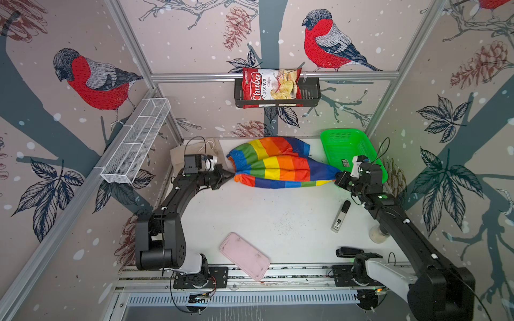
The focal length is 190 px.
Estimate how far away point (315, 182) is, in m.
0.853
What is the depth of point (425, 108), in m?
0.812
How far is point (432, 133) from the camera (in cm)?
77.8
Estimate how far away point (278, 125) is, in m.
1.240
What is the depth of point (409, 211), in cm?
93.2
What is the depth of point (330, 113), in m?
1.175
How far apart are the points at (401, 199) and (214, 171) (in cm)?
91.7
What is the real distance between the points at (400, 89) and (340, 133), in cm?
35.9
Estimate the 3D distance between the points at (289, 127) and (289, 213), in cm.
56.3
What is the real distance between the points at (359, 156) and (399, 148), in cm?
34.4
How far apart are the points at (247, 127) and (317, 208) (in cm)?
63.6
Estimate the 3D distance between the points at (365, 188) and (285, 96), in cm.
52.4
